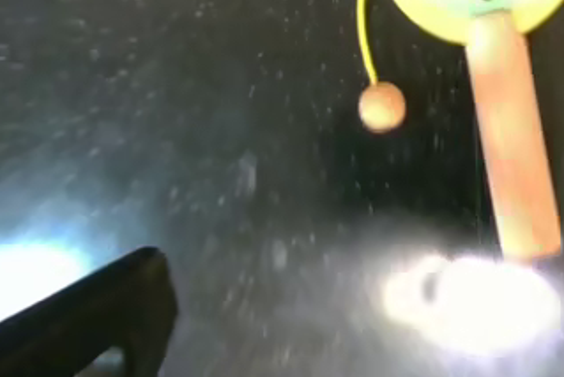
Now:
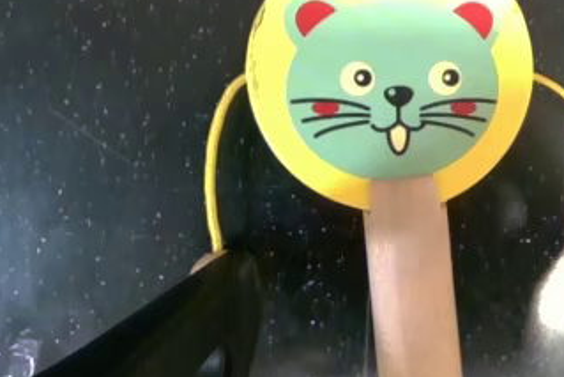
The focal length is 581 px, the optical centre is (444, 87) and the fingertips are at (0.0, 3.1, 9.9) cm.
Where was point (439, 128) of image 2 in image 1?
out of view
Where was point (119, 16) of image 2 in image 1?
out of view
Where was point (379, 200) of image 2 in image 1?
[475, 33]
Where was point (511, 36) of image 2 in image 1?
out of view
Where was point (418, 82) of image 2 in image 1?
out of view
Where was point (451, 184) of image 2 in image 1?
[527, 19]
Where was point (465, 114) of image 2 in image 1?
out of view
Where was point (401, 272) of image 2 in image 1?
[494, 74]
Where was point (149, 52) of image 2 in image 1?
out of view
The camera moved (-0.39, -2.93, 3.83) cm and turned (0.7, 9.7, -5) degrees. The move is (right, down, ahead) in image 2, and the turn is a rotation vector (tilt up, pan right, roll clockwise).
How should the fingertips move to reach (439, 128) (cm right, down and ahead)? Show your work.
In image 1: out of view, so can't triangulate
Depth by eye ≈ 8.9 cm
Right of the camera = (x − centre x) × depth / focal length = (439 − 444) × 8.9 / 581 = -0.1 cm
Down from the camera = (y − centre y) × depth / focal length = (128 − 87) × 8.9 / 581 = 0.6 cm
From the fingertips = (right, down, depth) − fingertips = (-0.1, 0.6, 8.9) − (0.0, 3.1, 9.9) = (-0.1, -2.5, -1.0) cm
If I closed now, would that point be between the fingertips? no
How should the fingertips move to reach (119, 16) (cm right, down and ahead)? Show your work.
In image 1: out of view, so can't triangulate
Depth by eye ≈ 9.9 cm
Right of the camera = (x − centre x) × depth / focal length = (119 − 444) × 9.9 / 581 = -5.5 cm
Down from the camera = (y − centre y) × depth / focal length = (16 − 87) × 9.9 / 581 = -1.2 cm
From the fingertips = (right, down, depth) − fingertips = (-5.5, -1.2, 9.9) − (0.0, 3.1, 9.9) = (-5.5, -4.3, 0.0) cm
If I closed now, would that point be between the fingertips? no
